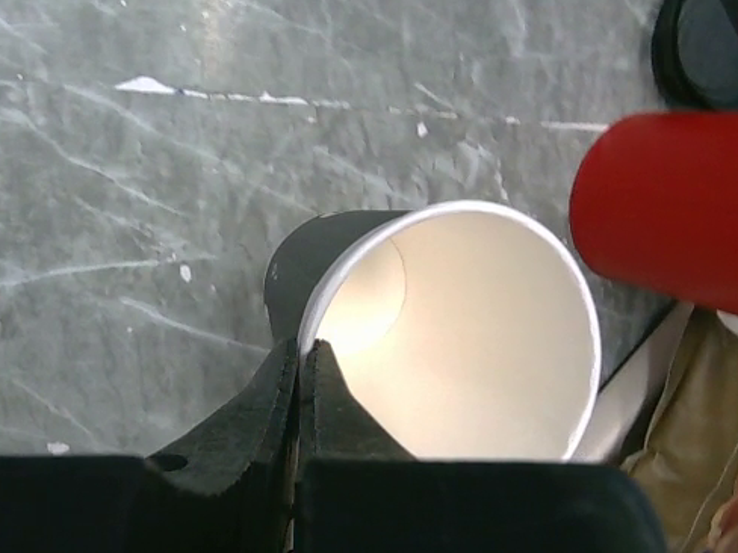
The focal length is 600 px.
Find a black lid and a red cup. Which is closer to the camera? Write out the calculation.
Black lid: pixel (725, 35), depth: about 34.3 cm
Red cup: pixel (684, 197), depth: about 29.0 cm
Comparison: 29.0 < 34.3
Closer: red cup
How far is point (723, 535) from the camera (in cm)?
37.2
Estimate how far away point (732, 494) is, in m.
0.366
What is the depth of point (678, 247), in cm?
29.5
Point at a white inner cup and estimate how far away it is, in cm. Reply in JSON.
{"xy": [455, 315], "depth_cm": 19.8}
